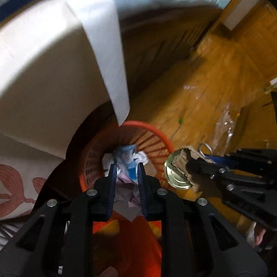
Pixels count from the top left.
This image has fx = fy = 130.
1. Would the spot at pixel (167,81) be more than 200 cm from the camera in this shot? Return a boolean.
false
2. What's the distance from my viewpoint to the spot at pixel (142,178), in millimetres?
95 mm
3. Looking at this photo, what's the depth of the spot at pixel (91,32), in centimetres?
8.7 cm
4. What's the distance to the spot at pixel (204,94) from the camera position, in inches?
28.8 in
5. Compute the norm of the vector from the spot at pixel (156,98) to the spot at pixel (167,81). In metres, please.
0.143 m
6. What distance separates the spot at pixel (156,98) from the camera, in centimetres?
65.7 cm
